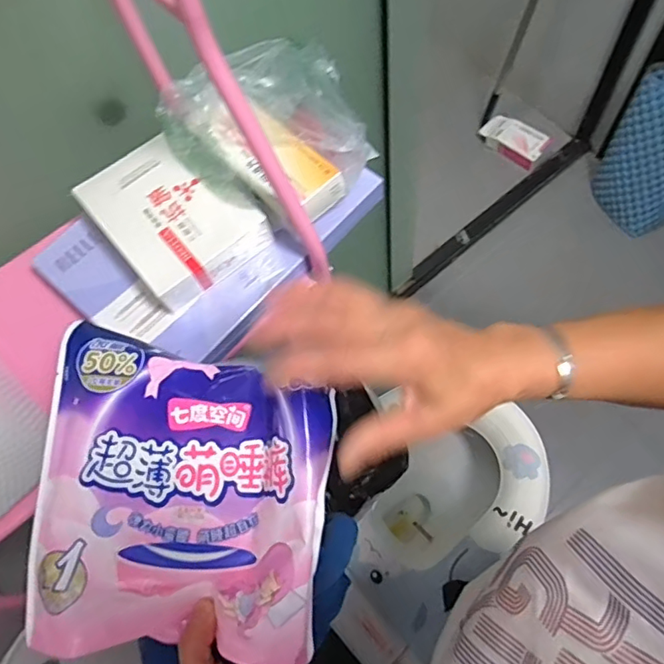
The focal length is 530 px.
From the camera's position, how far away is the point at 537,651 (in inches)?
9.87

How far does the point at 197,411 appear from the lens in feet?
1.266

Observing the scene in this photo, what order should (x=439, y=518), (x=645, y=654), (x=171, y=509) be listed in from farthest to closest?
(x=439, y=518), (x=171, y=509), (x=645, y=654)

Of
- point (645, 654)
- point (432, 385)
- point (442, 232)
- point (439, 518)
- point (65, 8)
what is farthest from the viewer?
point (442, 232)

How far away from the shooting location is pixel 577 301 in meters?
1.816

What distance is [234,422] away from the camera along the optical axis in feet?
1.266

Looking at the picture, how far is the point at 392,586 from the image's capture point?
826 millimetres

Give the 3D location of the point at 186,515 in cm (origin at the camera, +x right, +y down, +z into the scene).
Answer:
(-10.0, 12.7, 36.7)

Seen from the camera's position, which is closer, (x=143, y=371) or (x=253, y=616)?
(x=253, y=616)

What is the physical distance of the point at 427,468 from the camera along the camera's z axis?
1.094m

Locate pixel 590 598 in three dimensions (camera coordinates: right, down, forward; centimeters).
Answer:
(12.5, 12.9, 24.4)

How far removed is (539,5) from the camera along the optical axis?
143.6cm

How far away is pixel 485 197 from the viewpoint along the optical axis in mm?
1776

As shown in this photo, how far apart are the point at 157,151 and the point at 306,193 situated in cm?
16.1

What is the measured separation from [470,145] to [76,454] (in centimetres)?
161.7

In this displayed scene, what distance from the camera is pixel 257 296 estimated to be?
506 mm

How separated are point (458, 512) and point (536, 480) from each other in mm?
257

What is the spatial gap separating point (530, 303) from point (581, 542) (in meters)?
1.807

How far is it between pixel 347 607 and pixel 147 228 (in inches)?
24.95

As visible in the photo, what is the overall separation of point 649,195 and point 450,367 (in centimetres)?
147.1

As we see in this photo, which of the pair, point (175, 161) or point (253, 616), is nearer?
point (253, 616)

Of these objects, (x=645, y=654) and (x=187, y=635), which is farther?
(x=187, y=635)

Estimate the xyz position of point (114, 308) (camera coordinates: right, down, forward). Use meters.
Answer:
(-0.205, -0.022, 0.513)
